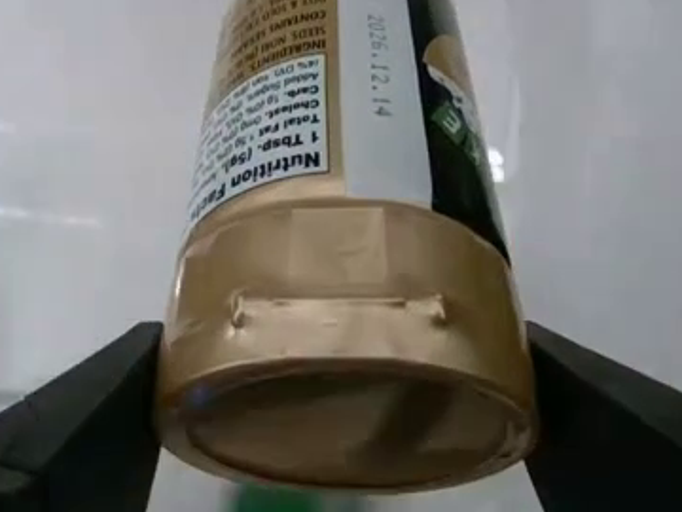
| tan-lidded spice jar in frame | yes |
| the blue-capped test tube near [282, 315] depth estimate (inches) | blue-capped test tube not visible |
